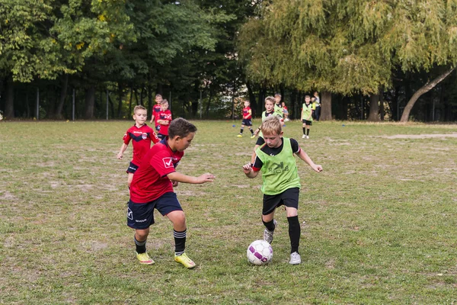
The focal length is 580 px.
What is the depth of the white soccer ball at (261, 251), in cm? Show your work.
Endpoints: (246, 252), (273, 252)
Actual size ≈ 26.8 cm
Size in the image = 273 − 246 = 27 px
Distance = focal length × actual size / size in the image = 580 × 26.8 / 27 = 575.7 cm
